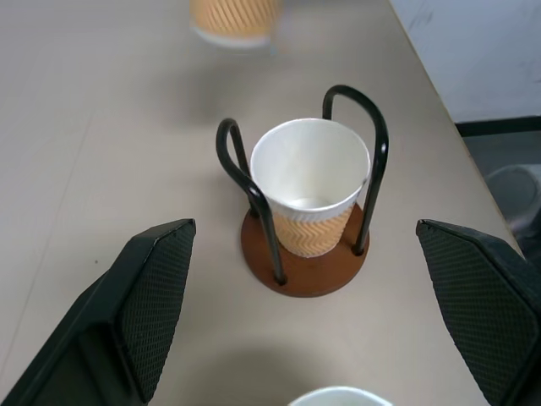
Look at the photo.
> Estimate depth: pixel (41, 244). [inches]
12.2
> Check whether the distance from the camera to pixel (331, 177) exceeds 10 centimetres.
yes
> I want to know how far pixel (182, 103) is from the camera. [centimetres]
38.5
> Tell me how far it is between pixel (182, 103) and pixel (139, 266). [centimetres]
35.0
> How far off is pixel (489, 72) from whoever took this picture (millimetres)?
907
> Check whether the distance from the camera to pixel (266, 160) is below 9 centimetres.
no
